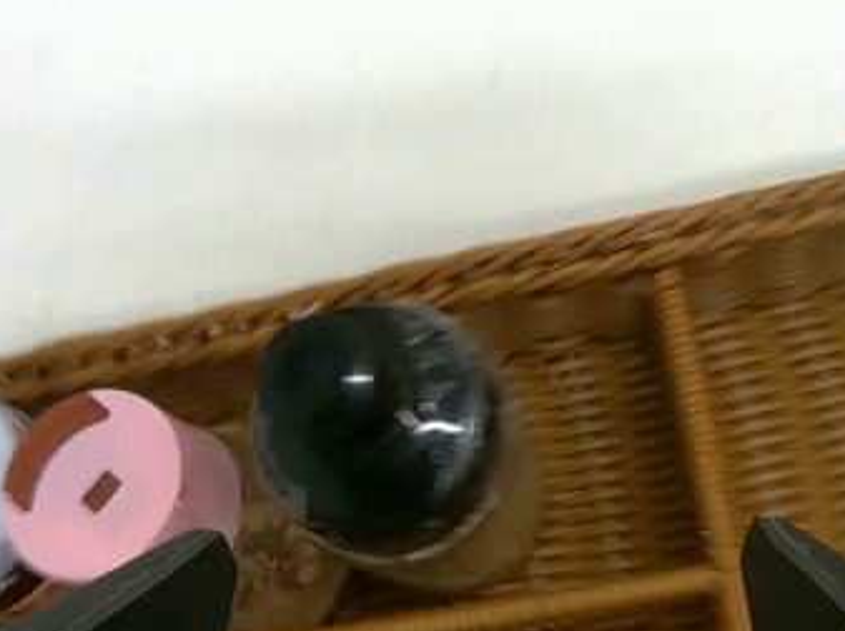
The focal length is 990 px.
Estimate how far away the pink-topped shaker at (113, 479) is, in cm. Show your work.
Real size ≈ 5.3 cm
Edge pixels: (2, 510), (227, 448)
Size in the image = √((227 - 2)² + (510 - 448)²) = 233 px
Distance = focal length · real size / size in the image = 990 · 5.3 / 233 = 22.5 cm
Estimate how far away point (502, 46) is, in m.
0.384
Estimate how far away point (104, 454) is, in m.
0.230
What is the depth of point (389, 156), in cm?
37.7
